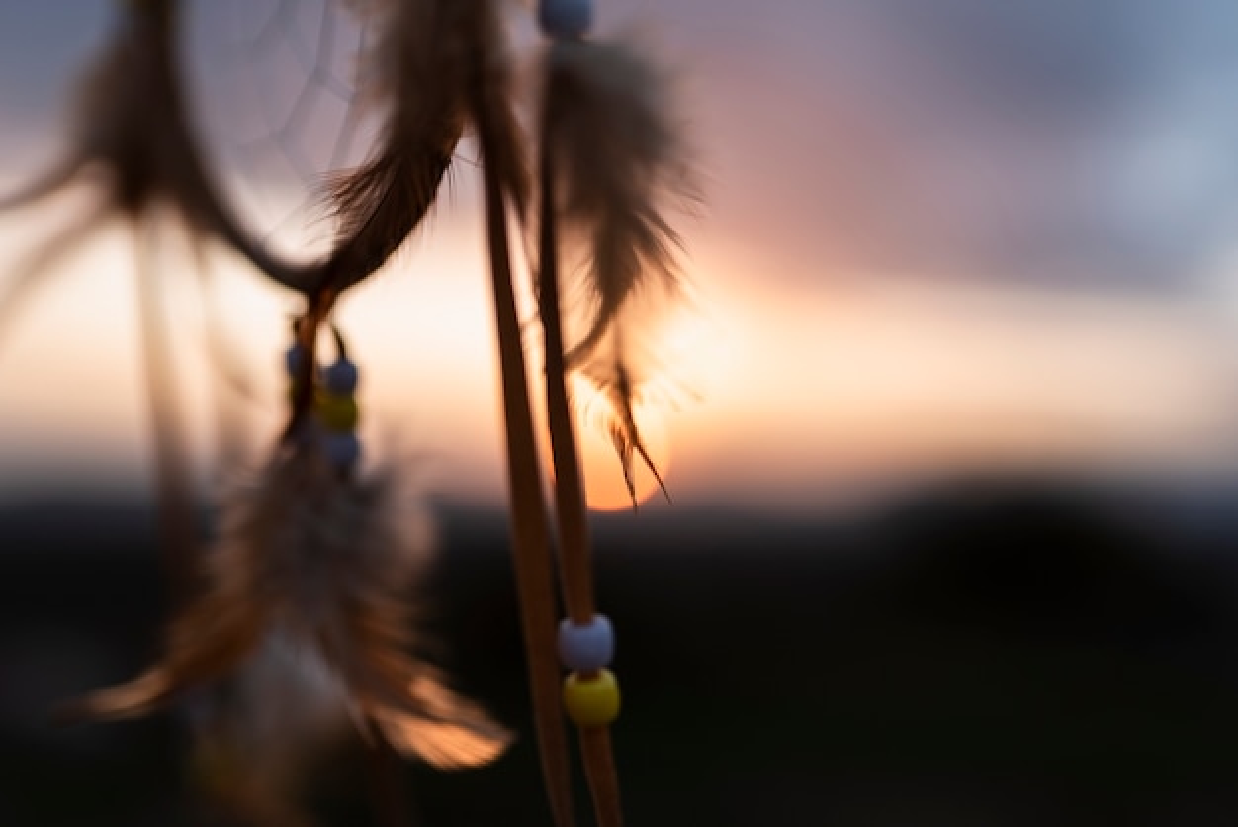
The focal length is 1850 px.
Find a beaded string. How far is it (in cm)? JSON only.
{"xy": [329, 404], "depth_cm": 31.2}
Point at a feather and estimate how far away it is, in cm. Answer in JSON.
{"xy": [614, 210], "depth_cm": 26.6}
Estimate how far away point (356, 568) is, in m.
0.321
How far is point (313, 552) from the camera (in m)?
0.317
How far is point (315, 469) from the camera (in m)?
0.322
